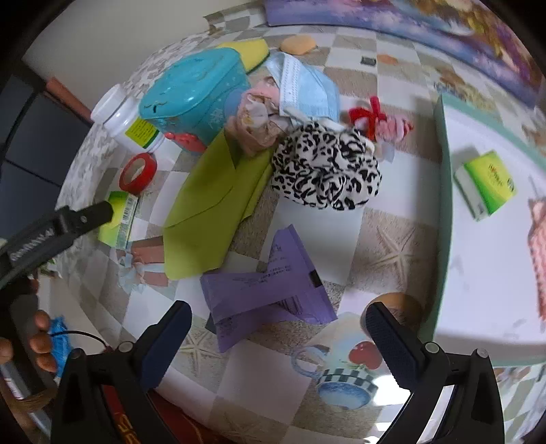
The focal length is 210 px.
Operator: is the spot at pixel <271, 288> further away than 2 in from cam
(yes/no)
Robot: yes
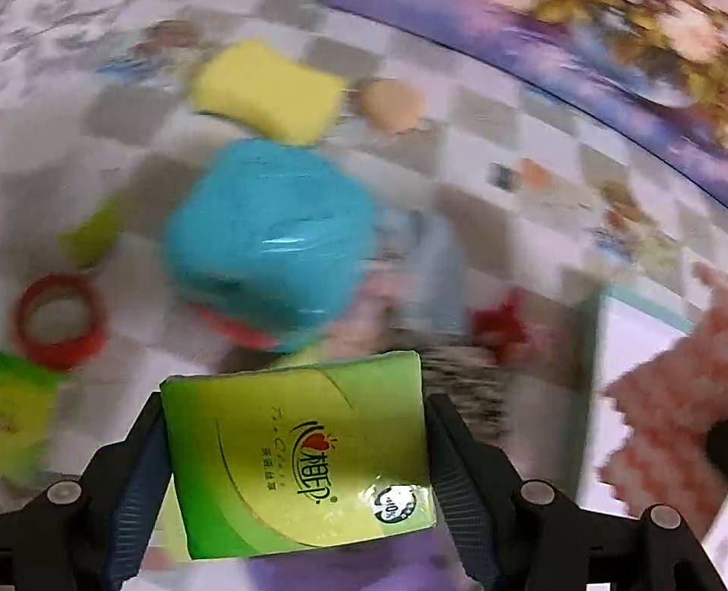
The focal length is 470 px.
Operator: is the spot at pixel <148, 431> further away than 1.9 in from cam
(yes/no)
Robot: yes
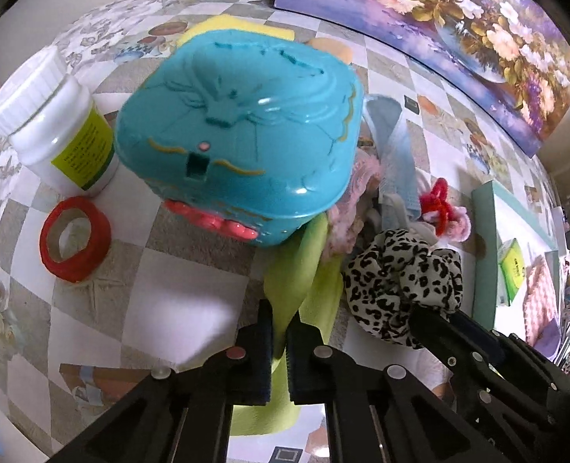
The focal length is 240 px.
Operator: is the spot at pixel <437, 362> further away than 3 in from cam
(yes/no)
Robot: yes
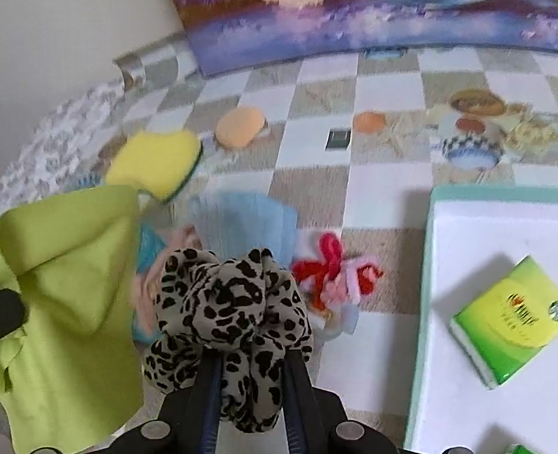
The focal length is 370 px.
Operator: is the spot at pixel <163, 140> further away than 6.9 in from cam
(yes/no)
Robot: yes
